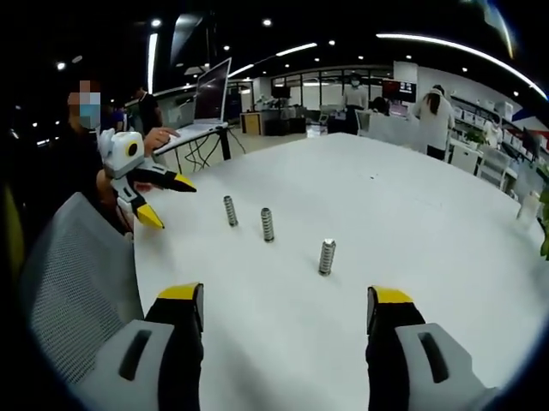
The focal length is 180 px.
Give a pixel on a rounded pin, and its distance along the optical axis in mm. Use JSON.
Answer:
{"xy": [330, 245], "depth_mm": 195}

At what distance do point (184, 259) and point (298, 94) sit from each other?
6559 millimetres

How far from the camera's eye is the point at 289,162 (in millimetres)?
598

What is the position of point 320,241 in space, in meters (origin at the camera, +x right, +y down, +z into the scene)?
(0.060, 0.049, 0.276)

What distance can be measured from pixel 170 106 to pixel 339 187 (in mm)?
5989

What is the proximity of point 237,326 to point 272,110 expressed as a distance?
17.675 ft

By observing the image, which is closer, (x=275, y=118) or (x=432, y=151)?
(x=432, y=151)

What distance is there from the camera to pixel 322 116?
17.233 ft

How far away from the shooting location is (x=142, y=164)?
25.8cm

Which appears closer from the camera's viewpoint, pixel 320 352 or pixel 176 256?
pixel 320 352

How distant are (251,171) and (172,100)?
19.056 ft

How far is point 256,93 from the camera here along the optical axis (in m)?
5.210

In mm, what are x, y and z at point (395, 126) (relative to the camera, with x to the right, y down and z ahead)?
(789, -575, 980)

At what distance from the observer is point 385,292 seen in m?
0.084

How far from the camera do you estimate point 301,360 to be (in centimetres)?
13.1

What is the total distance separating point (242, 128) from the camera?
509.8 cm

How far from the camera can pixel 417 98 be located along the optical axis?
1.869m

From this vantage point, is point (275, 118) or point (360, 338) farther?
point (275, 118)
